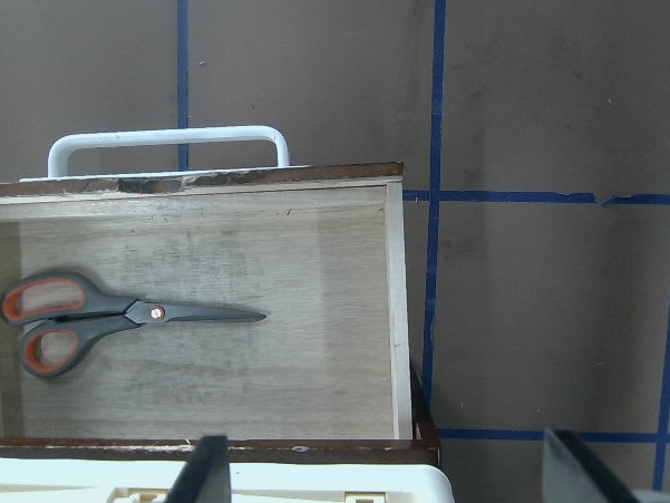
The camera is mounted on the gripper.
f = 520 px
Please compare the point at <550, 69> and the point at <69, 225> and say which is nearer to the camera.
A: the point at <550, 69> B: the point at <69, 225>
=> B
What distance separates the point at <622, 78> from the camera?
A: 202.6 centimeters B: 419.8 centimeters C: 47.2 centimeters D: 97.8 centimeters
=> C
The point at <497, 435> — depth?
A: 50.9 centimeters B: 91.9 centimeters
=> A
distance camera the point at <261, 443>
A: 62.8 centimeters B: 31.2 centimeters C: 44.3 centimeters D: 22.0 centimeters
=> B
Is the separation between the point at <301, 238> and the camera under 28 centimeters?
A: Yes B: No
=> B
